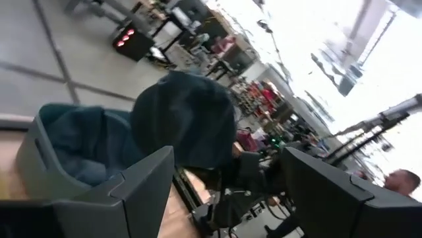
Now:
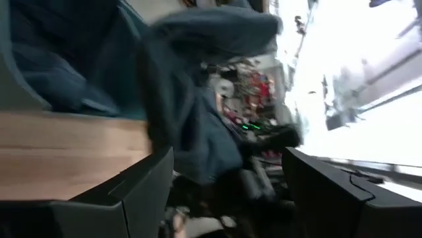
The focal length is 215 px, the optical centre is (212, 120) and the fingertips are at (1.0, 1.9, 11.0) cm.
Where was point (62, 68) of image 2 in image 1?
[89, 165]
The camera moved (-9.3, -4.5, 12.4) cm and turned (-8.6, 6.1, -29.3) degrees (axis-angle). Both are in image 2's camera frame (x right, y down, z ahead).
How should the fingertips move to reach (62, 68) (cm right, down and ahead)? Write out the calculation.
In image 1: (89, 165)
Lens distortion: small
Without the rotation = (89, 165) rotated by (8.6, -6.1, 29.3) degrees = (58, 59)
Disparity in y = 59 − 68 = -9 px, too small to triangulate
Estimated depth ≈ 26.3 cm
Right of the camera ≈ -18.6 cm
Down from the camera ≈ -6.5 cm
From the fingertips = (right, down, depth) − fingertips = (-18.6, -6.5, 26.3) − (1.0, 1.9, 11.0) = (-19.6, -8.4, 15.3) cm
Is that point where the fingertips would close? no
